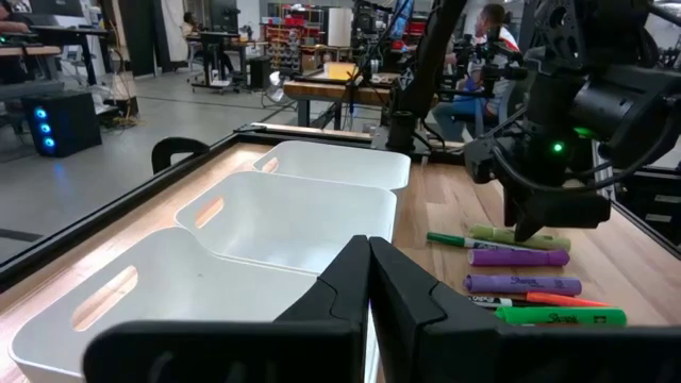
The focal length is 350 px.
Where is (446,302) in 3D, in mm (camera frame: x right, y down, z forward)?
(20, 21, 65)

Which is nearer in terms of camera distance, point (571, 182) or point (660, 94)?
point (660, 94)

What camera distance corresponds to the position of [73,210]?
2028mm

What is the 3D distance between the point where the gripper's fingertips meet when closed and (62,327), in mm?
211

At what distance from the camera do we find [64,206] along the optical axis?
206.1 cm

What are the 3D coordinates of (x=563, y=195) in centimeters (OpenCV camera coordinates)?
(21.5, 0.1, 33.4)

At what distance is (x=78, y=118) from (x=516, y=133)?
3491 millimetres

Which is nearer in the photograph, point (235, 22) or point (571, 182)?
point (571, 182)

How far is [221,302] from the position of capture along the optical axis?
303mm

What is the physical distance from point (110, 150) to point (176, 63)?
6.385ft

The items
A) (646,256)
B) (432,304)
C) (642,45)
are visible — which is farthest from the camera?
(646,256)

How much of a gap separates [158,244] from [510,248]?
379mm

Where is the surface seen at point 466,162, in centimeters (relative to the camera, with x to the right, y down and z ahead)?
(14.4, -3.7, 40.1)

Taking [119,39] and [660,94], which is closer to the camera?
[660,94]

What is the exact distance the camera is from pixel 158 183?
1.724 ft

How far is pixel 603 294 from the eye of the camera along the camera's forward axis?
365 millimetres

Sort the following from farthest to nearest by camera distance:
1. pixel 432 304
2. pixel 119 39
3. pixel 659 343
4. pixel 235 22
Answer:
pixel 235 22, pixel 119 39, pixel 432 304, pixel 659 343

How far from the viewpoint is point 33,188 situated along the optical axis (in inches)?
88.97

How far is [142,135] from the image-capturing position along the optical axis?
3.384 metres

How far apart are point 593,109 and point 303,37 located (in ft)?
13.367

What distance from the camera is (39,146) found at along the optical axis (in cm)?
276.1

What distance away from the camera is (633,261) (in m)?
0.427

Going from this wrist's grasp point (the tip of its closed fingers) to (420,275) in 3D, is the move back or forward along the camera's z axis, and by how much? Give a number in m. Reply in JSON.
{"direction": "back", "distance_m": 0.032}

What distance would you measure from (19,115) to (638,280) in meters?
4.053

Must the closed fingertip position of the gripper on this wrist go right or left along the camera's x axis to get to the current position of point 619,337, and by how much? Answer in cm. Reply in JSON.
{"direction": "right", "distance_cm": 1.9}

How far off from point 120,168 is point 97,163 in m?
0.270

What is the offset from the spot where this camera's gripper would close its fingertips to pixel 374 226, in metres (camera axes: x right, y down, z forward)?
(0.026, 0.018, 0.291)
